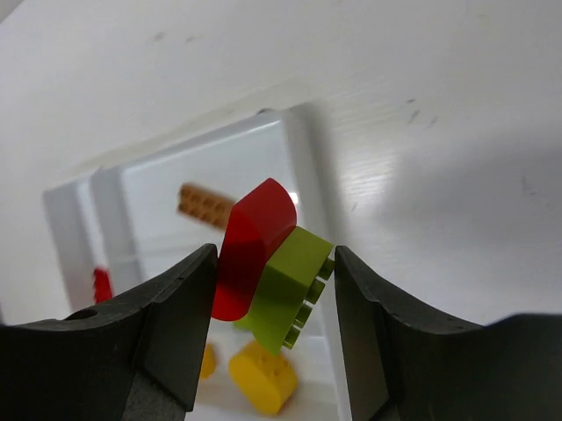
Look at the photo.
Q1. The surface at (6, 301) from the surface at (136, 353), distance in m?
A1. 0.769

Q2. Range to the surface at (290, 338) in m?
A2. 0.145

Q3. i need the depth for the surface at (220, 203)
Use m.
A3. 0.327

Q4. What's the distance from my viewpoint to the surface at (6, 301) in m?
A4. 0.639

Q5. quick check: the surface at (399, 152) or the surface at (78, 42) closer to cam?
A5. surface at (399, 152)

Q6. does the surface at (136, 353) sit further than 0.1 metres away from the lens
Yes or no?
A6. No

